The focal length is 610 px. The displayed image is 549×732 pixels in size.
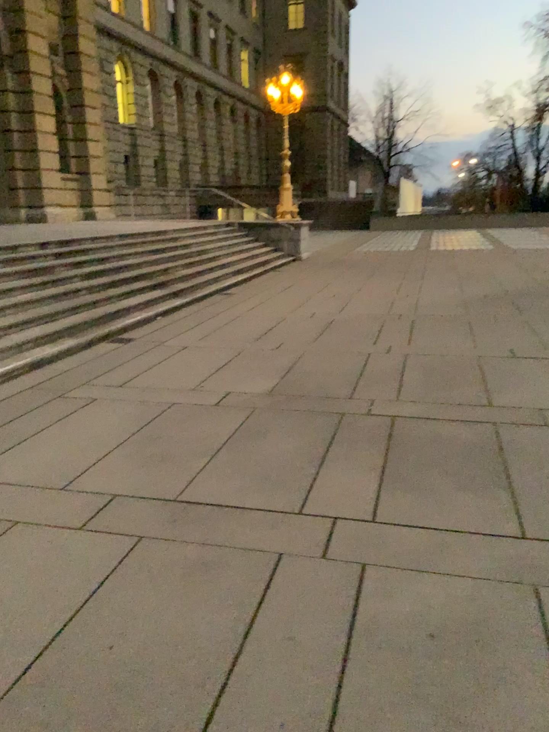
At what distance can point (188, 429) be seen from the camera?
15.3 ft

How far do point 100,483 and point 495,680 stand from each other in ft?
8.16

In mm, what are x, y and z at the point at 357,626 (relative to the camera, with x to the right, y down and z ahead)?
(336, 1071, 2428)

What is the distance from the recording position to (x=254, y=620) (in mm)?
2480

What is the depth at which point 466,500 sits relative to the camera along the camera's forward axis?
342cm

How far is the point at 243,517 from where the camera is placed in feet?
10.9

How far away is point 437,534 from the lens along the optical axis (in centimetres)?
307

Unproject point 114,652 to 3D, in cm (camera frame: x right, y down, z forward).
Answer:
(-60, 112, 231)

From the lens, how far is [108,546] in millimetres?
3037

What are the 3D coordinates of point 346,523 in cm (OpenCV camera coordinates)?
(39, 88, 323)

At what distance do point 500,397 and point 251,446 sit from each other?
7.06ft

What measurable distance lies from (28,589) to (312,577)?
1.27 metres

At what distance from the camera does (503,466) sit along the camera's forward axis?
3.82 meters

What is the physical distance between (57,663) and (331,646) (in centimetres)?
103

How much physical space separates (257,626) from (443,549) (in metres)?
1.03

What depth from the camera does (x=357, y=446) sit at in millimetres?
4238

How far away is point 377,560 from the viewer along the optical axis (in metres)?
2.88
